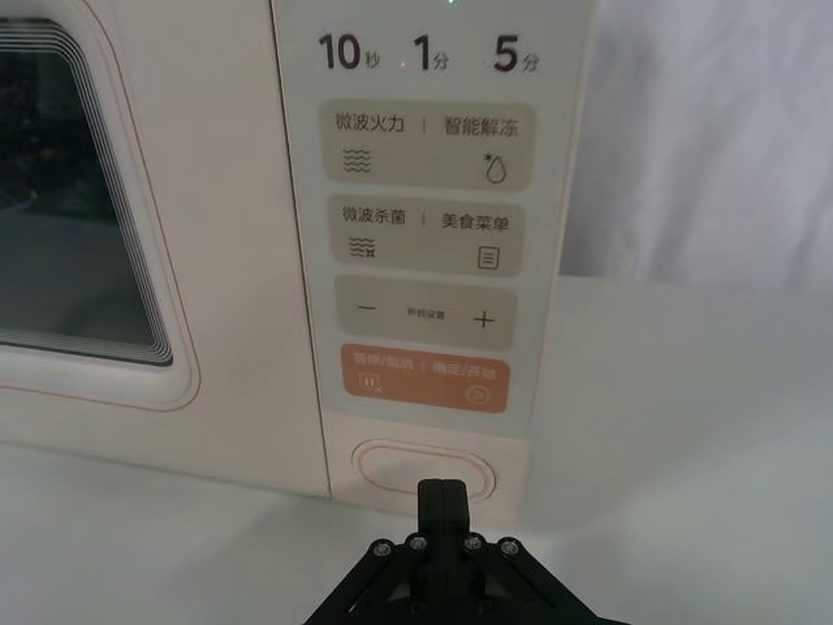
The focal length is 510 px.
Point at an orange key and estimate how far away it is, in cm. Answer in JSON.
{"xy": [423, 378], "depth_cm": 18.0}
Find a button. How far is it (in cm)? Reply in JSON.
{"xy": [392, 466], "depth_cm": 20.7}
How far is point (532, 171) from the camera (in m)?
0.14
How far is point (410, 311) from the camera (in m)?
0.17
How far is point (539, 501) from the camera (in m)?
0.24
